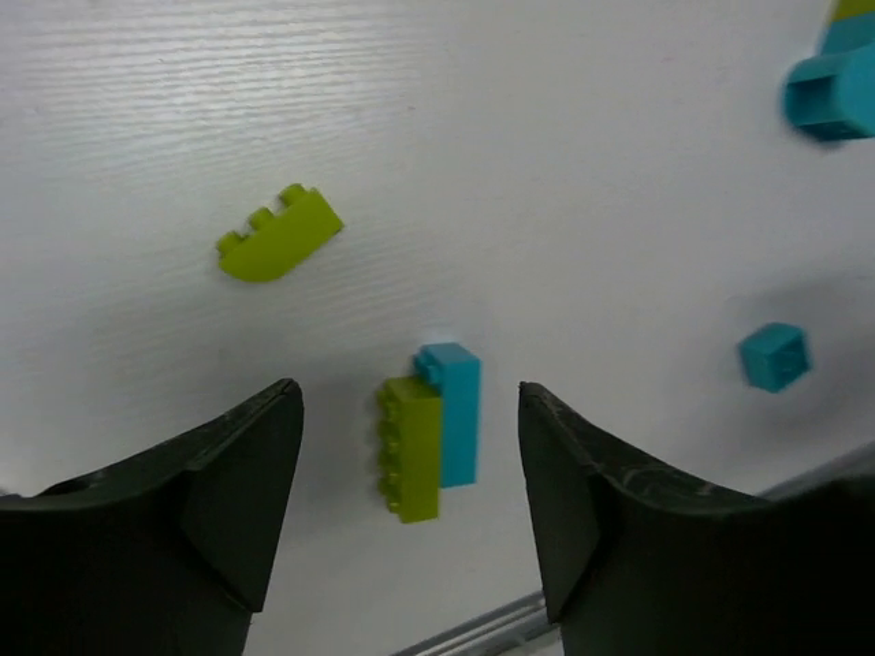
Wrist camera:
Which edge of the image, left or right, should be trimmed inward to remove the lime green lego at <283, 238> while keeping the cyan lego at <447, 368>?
left
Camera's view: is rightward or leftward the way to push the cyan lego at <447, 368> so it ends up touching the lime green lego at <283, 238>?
leftward
